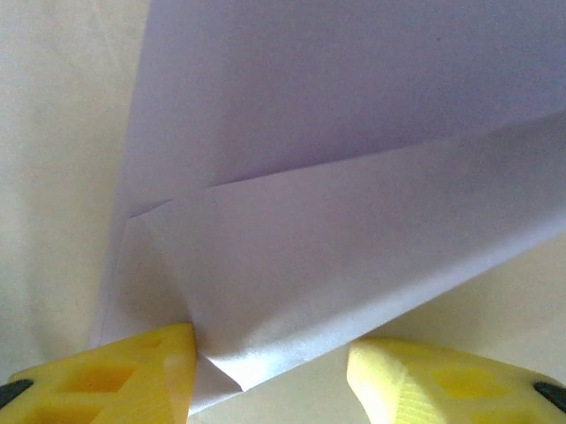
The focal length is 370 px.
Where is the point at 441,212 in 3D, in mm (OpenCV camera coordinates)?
(27, 0, 62)

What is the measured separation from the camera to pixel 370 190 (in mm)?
62

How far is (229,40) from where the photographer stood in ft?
0.177

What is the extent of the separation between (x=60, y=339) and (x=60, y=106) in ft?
0.205

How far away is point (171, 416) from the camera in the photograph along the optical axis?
75mm

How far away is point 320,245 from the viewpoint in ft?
0.225

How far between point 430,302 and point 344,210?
26 mm

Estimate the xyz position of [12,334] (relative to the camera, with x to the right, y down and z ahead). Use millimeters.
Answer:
(-71, 32, 96)

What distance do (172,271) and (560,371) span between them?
8.1cm

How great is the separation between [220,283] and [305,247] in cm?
2.0

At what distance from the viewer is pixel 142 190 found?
69mm

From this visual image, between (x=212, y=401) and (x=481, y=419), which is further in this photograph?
(x=212, y=401)

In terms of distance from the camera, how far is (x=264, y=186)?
6.5 centimetres

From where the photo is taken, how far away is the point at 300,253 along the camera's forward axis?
7.0cm

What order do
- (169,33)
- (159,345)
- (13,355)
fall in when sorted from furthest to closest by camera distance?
(13,355) > (159,345) > (169,33)

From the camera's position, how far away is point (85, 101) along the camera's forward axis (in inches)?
2.43

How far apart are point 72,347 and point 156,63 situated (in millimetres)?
77

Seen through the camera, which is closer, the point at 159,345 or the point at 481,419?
the point at 481,419

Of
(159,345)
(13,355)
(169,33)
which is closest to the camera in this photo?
(169,33)

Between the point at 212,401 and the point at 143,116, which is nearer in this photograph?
the point at 143,116

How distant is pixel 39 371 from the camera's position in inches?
2.65

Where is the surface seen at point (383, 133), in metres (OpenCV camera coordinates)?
(0.016, -0.012, 0.058)
